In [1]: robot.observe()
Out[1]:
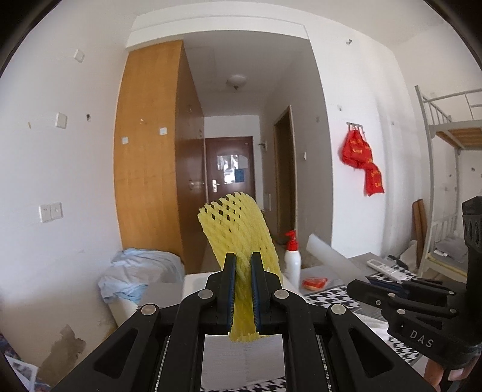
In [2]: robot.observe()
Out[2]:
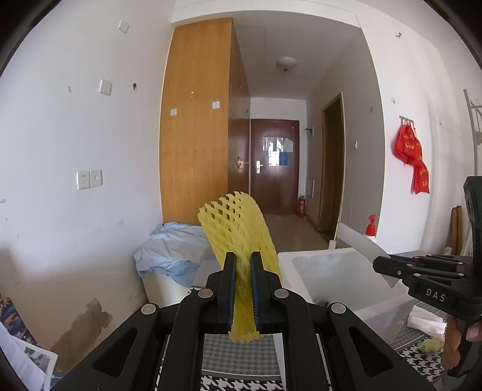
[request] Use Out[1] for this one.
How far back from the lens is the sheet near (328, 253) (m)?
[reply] 0.18
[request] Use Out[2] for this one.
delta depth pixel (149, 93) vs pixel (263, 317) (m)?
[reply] 1.02
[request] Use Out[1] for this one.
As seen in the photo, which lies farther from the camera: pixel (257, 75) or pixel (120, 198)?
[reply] pixel (257, 75)
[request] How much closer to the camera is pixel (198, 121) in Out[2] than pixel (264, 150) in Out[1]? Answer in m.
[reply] 2.27
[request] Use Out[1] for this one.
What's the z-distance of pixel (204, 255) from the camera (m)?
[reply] 2.67
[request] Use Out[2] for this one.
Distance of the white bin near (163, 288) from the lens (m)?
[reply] 1.08
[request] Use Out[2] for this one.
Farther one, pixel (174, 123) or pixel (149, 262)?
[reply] pixel (174, 123)
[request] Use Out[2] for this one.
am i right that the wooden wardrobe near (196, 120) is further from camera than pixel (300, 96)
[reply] no
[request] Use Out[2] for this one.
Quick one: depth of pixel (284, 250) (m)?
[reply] 2.31
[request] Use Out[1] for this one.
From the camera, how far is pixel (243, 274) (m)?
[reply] 0.12
